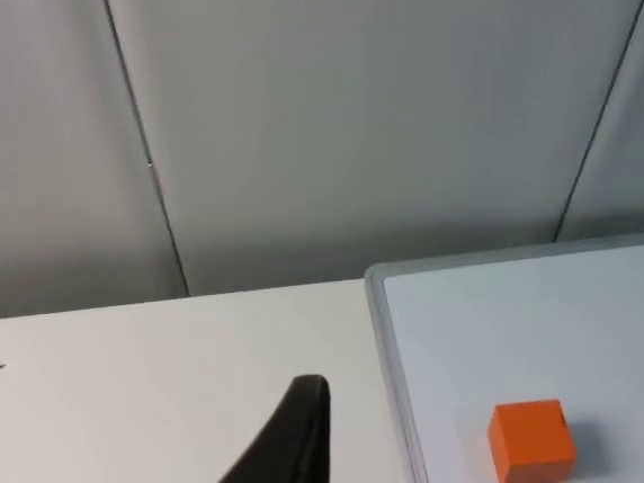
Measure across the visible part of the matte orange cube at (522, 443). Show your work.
True size ~ 6.3 cm
Edge pixels: (491, 447), (571, 439)
Apparent size = sqrt((571 - 491)**2 + (447 - 439)**2) = 80 px
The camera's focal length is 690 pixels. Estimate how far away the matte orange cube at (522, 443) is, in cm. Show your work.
Depth = focal length * true size / apparent size = 690 * 6.3 / 80 = 54.3 cm
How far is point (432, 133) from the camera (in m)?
0.62
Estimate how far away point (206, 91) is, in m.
0.56
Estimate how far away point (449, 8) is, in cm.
52.7
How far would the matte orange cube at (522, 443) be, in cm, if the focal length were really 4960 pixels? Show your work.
Depth = focal length * true size / apparent size = 4960 * 6.3 / 80 = 390.6 cm
